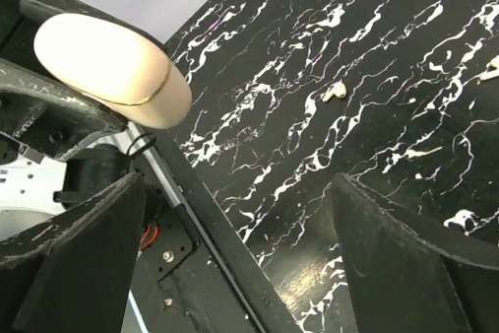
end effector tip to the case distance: 6.3 centimetres.
